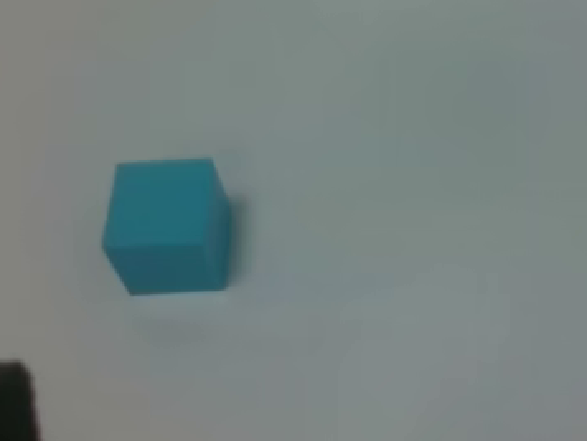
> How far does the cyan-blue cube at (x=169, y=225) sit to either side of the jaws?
left 7.1 cm
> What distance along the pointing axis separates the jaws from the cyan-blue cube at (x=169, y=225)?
25.3 cm
